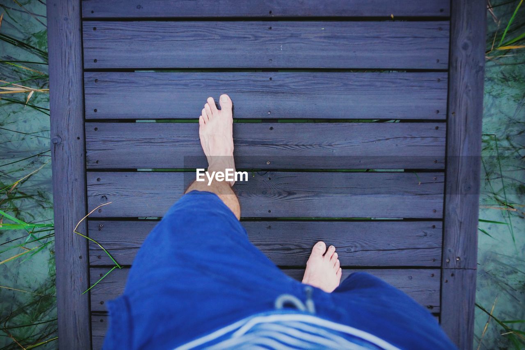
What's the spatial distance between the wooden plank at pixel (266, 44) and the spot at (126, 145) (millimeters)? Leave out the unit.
519
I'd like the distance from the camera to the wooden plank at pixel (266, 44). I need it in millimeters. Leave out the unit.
988
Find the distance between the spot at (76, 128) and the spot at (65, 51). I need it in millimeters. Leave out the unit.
231
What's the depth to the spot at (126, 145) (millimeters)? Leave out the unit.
1009
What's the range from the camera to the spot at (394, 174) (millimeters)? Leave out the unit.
1014
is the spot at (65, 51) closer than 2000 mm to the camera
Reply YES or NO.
YES
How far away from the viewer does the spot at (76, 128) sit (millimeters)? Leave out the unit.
1002
